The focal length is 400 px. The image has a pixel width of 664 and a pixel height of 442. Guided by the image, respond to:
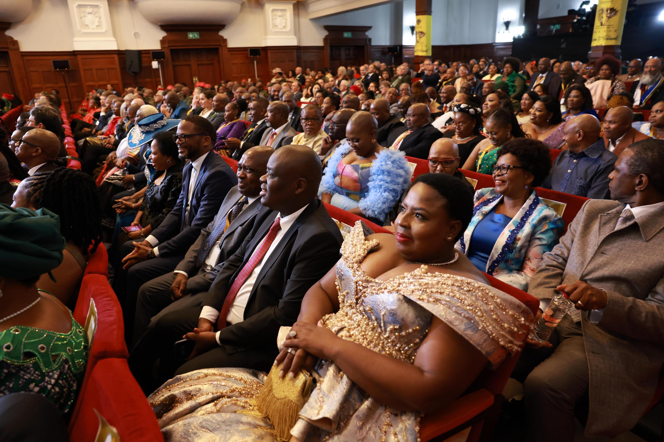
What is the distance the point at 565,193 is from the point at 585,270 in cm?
73

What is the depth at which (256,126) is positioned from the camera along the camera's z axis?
5.44m

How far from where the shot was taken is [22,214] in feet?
4.11

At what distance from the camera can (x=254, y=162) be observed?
8.04 ft

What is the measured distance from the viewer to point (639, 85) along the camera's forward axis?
658 cm

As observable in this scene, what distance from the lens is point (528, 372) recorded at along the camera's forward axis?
176 cm

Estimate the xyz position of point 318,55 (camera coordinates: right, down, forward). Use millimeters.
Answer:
(-566, -6985, 17031)

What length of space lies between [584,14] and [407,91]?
9831 mm

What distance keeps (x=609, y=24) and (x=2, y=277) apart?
999 centimetres

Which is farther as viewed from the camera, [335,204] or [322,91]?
[322,91]

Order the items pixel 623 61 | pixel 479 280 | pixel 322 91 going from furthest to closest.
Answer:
pixel 623 61, pixel 322 91, pixel 479 280

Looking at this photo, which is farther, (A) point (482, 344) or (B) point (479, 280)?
(B) point (479, 280)

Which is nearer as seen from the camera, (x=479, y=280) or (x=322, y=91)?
(x=479, y=280)

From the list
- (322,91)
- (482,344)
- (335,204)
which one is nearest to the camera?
(482,344)

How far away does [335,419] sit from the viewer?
117 cm

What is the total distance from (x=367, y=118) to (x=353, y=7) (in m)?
12.5

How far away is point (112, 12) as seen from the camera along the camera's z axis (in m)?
13.4

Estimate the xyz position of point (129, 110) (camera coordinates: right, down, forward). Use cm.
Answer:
(-280, -153, 558)

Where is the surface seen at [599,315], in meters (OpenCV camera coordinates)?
(1.02, 0.36, 1.54)

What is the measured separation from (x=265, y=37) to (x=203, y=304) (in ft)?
52.4

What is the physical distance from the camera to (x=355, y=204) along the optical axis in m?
3.08

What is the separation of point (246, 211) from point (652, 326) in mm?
2002

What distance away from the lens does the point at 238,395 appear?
1.41 m
